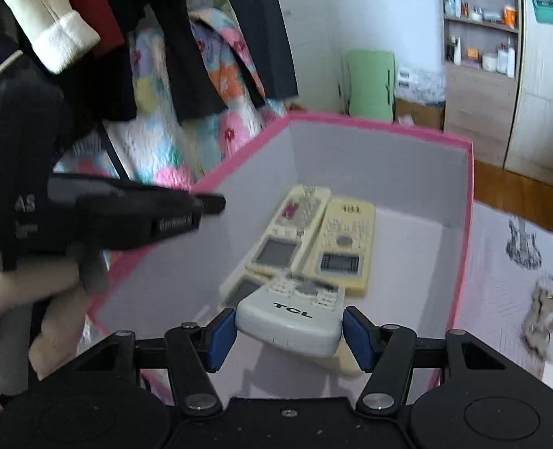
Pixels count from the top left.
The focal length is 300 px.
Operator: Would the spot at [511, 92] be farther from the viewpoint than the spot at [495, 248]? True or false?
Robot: true
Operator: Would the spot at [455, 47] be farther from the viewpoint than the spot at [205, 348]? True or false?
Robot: true
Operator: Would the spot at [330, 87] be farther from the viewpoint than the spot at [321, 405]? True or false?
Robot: true
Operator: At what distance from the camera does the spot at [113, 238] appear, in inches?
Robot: 5 inches
